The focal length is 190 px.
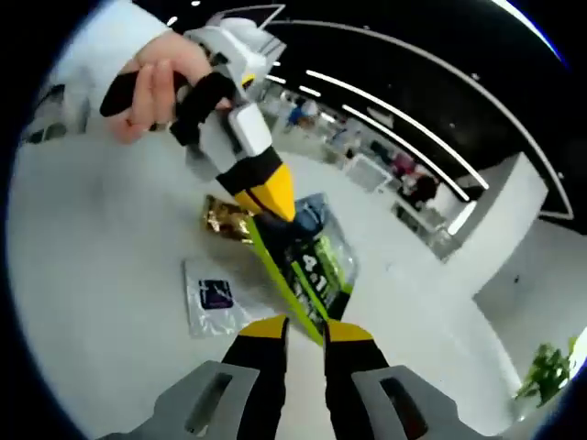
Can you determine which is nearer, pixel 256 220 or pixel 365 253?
pixel 256 220

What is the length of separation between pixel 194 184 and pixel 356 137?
164.46 inches

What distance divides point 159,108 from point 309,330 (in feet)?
0.63

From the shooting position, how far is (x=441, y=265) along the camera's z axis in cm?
68.6

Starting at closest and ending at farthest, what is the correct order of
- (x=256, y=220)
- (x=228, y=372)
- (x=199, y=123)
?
(x=228, y=372) < (x=199, y=123) < (x=256, y=220)

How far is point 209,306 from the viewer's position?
109 mm

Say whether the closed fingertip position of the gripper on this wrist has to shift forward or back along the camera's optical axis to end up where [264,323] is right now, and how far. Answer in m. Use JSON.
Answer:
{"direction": "back", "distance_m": 0.035}

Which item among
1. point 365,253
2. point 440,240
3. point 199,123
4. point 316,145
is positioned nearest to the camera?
point 199,123

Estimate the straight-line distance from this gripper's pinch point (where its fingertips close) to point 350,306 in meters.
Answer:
0.07

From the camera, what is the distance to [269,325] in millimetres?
90

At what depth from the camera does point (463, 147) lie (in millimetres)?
2610

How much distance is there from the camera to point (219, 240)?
162mm

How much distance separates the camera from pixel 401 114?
3.13 meters

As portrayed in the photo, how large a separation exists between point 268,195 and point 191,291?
0.279ft

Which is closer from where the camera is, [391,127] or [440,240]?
[440,240]

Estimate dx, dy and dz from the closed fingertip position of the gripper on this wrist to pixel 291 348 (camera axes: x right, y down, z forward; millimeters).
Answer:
(-22, 28, -10)

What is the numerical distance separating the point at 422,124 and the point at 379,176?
9.287 ft

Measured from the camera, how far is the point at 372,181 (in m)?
1.62

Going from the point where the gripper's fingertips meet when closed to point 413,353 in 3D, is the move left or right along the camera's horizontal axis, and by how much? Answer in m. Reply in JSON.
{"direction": "right", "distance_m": 0.117}

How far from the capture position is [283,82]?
3.61 meters

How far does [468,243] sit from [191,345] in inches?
109.77

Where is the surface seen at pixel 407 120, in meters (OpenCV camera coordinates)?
(2.073, -2.233, 3.140)

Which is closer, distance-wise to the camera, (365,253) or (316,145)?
(365,253)

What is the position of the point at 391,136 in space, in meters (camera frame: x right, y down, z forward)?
(1.776, -1.958, 3.470)

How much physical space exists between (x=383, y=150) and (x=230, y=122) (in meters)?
4.21

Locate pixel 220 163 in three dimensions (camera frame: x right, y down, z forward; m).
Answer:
(-0.053, -0.041, 0.107)

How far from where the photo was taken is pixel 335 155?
2.43 metres
